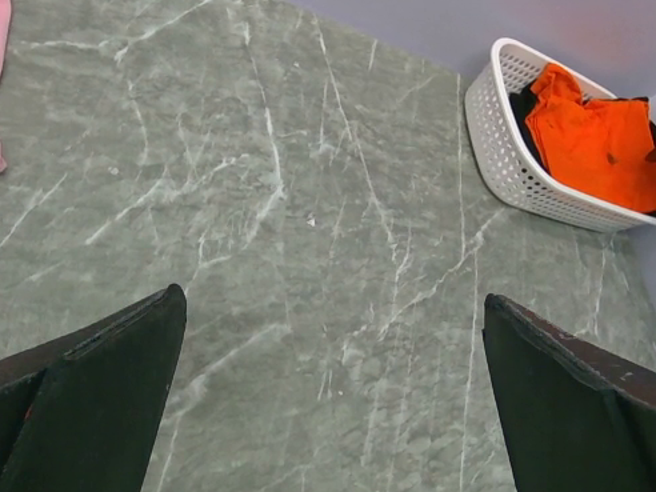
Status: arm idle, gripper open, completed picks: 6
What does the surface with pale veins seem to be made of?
Marble or a marble-look material

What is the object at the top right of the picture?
It is a white basket with holes in its sides, holding orange and black fabric.

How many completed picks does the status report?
6 picks

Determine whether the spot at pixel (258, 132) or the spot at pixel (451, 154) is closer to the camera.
spot at pixel (258, 132)

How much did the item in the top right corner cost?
I can't tell its price from the photo.

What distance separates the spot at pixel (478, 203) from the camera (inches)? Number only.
25.4

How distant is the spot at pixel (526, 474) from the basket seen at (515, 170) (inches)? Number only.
21.7

